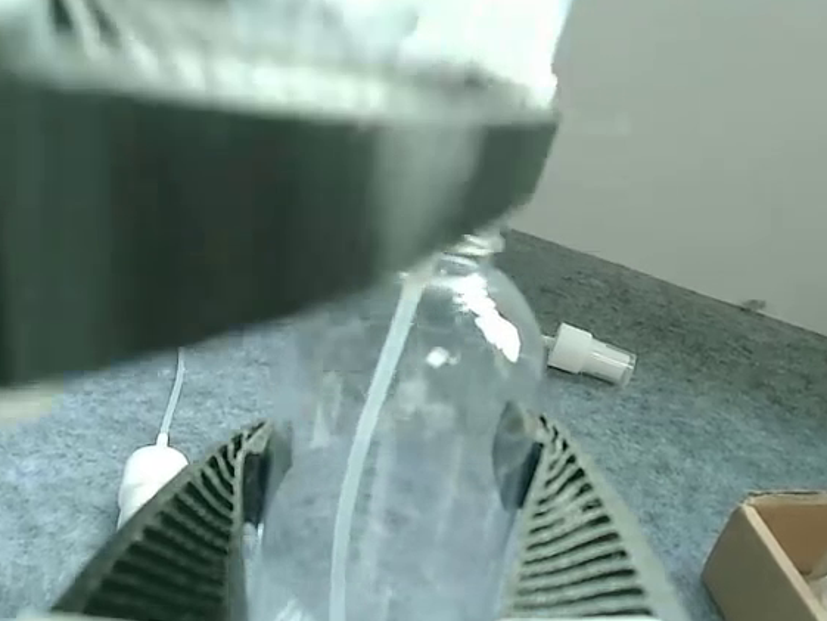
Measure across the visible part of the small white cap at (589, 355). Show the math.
True span ~ 4.3 cm
Endpoints: (551, 343), (632, 370)
Span in the image = sqrt((632 - 551)**2 + (370 - 343)**2) = 85 px
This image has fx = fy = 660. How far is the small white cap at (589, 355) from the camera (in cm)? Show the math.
Depth = focal length * true span / span in the image = 660 * 4.3 / 85 = 33.4 cm
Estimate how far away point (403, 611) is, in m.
0.111
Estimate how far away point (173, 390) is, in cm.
30.0
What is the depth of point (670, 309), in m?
0.415
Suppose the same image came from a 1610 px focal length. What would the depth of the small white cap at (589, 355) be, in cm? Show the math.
Depth = focal length * true span / span in the image = 1610 * 4.3 / 85 = 81.4 cm
